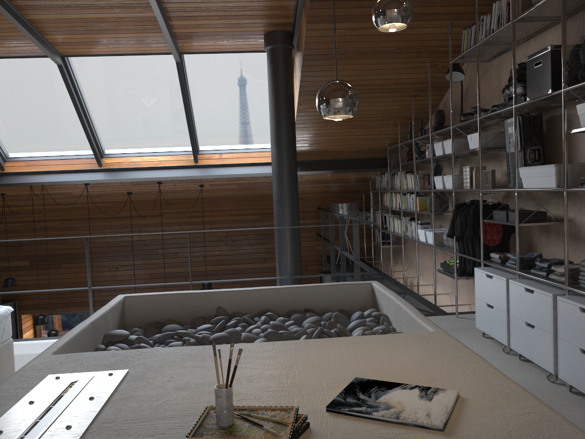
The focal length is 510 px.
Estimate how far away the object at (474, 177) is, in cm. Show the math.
Edges: (462, 168), (485, 168)
Physical size ~ 21.0 cm
Size in pixels = 485 - 462 = 23 px
Distance from the camera = focal length * physical size / size in pixels = 510 * 21.0 / 23 = 465.7 cm
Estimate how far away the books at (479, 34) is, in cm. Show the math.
Edges: (483, 20), (474, 45)
Physical size ~ 22.6 cm
Size in pixels = sqrt((483 - 474)**2 + (45 - 20)**2) = 27 px
Distance from the camera = focal length * physical size / size in pixels = 510 * 22.6 / 27 = 426.9 cm
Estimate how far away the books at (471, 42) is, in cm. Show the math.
Edges: (461, 52), (485, 35)
Physical size ~ 25.4 cm
Size in pixels = sqrt((485 - 461)**2 + (52 - 35)**2) = 29 px
Distance from the camera = focal length * physical size / size in pixels = 510 * 25.4 / 29 = 446.7 cm
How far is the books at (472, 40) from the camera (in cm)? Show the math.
Edges: (484, 28), (464, 52)
Physical size ~ 27.2 cm
Size in pixels = sqrt((484 - 464)**2 + (52 - 28)**2) = 31 px
Distance from the camera = focal length * physical size / size in pixels = 510 * 27.2 / 31 = 447.5 cm
